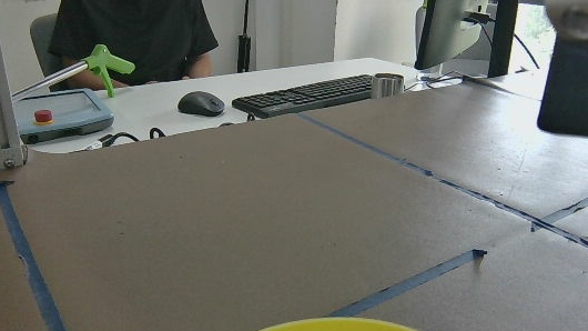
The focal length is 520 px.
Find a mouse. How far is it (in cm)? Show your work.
Pixel: (201, 103)
Endpoints: (180, 100), (224, 106)
Size in the image = sqrt((224 - 180)^2 + (106 - 100)^2) = 44 px
True size ≈ 9.5 cm
Depth = focal length * true size / size in the image = 520 * 9.5 / 44 = 112.3 cm
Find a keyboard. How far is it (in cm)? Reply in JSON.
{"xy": [332, 92], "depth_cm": 121.6}
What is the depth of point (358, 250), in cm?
42.4
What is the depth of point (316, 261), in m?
0.407
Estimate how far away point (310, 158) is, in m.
0.612
